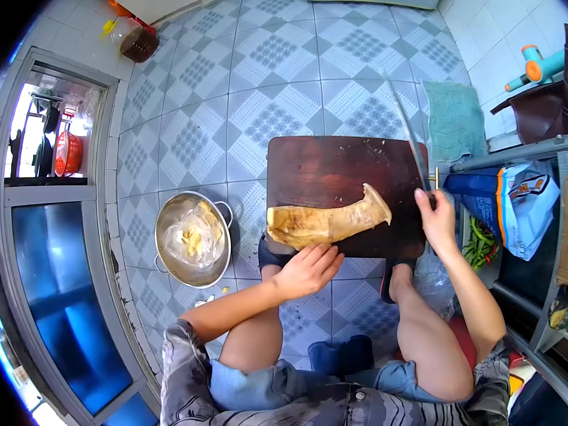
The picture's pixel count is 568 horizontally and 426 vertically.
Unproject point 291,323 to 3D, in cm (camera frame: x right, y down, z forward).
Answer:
(1.9, 36.3, 65.3)

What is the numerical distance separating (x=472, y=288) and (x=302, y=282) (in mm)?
297

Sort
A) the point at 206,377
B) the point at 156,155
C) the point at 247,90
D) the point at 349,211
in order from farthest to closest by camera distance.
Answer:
the point at 156,155 → the point at 247,90 → the point at 349,211 → the point at 206,377

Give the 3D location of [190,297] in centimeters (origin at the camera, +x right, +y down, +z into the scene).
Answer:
(-36.1, 31.5, 73.1)

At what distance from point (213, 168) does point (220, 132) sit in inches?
4.75

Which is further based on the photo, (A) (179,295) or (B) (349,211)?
(A) (179,295)

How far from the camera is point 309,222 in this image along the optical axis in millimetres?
441

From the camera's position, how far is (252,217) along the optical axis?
65.3cm

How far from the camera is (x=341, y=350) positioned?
52.0 centimetres

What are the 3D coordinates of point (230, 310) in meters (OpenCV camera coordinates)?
(-0.100, 0.175, 0.360)

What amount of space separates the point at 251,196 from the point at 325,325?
1.551ft

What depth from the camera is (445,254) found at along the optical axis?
28.7 cm

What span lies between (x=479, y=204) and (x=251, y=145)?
639 millimetres

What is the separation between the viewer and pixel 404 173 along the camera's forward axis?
0.409m

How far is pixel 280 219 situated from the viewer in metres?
0.427

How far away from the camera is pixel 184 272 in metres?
0.646

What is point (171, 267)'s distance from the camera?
0.661 m

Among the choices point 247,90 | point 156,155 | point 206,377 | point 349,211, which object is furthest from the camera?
point 156,155

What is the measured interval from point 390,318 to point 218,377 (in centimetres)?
58.9

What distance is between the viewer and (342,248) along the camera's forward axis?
453mm

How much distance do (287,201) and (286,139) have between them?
135 millimetres

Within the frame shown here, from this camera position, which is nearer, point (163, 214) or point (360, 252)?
point (360, 252)

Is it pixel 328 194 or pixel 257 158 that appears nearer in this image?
pixel 328 194
